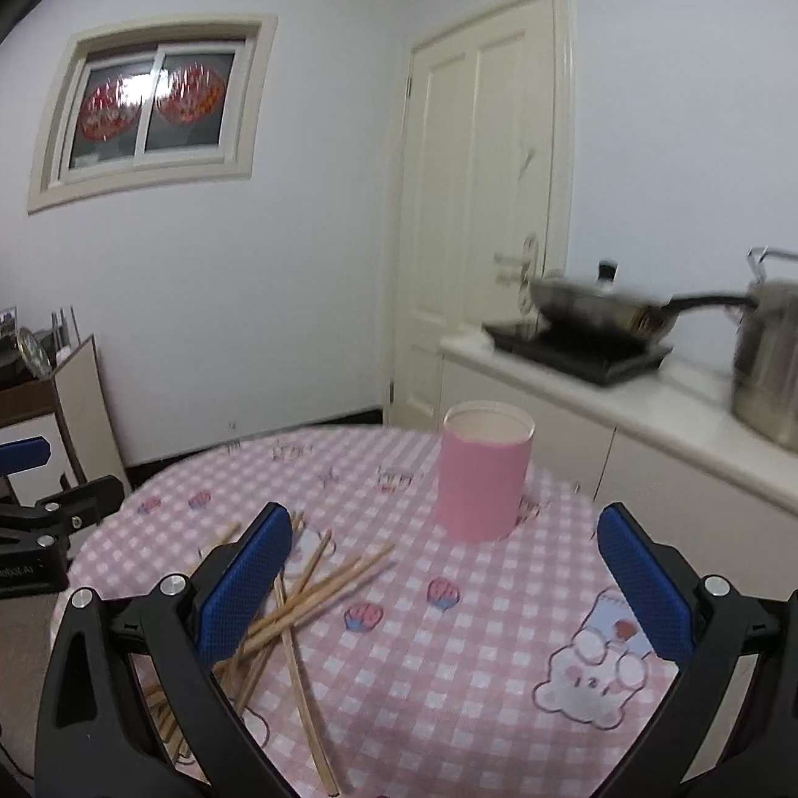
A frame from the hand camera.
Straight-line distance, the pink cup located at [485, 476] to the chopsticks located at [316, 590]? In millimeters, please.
162 millimeters.
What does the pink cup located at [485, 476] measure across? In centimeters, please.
7.6 centimeters.
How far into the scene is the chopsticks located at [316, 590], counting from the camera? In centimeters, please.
25.2 centimeters.
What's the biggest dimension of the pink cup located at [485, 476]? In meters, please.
0.132 meters.
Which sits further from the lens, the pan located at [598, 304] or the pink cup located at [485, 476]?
The pan.
